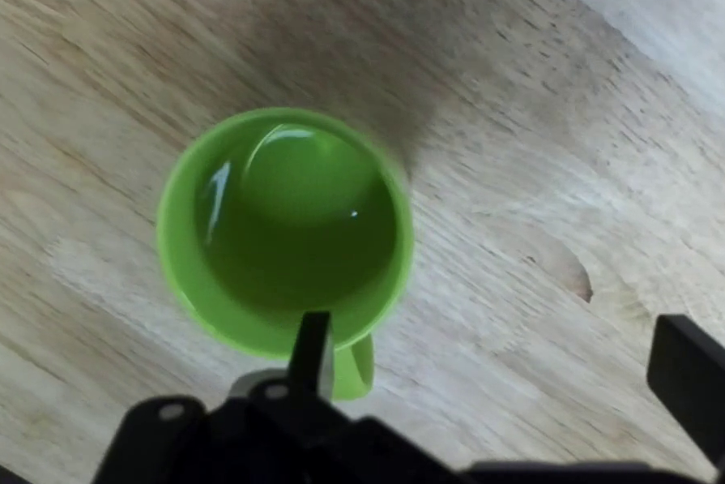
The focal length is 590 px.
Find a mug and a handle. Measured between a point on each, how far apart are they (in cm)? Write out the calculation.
Mug: pixel (296, 211), depth: about 28.6 cm
Handle: pixel (354, 372), depth: about 22.9 cm
Difference across the image: about 7.4 cm
Depth difference = 28.6 - 22.9 = 5.7 cm
Total distance = sqrt(difference across the image^2 + depth difference^2) = sqrt(7.4^2 + 5.7^2) = 9.3 cm
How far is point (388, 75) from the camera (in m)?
0.27
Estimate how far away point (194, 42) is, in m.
0.27
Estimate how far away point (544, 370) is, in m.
0.31
